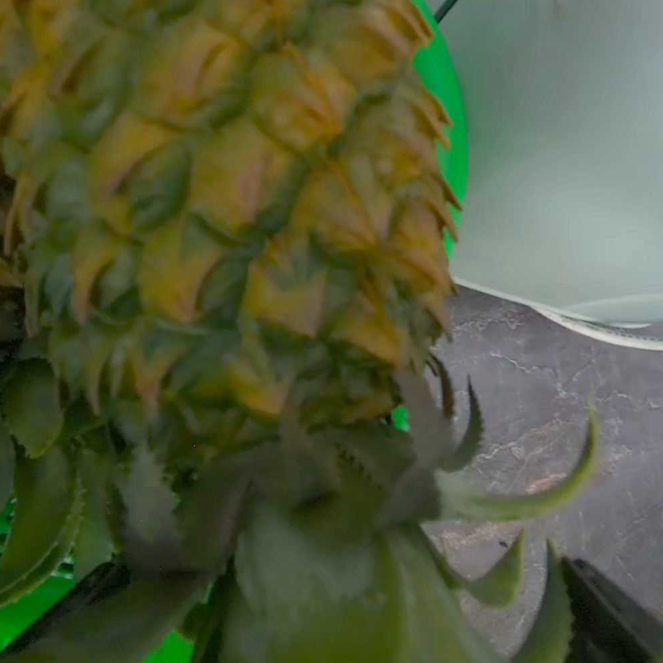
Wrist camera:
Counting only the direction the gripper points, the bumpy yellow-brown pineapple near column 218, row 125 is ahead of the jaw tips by 0.6 cm.
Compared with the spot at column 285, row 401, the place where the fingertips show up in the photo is lower.
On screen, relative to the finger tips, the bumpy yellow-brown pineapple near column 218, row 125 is higher.
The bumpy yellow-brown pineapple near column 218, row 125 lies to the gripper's left.
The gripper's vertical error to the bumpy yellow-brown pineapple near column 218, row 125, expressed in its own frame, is 8.3 cm up.
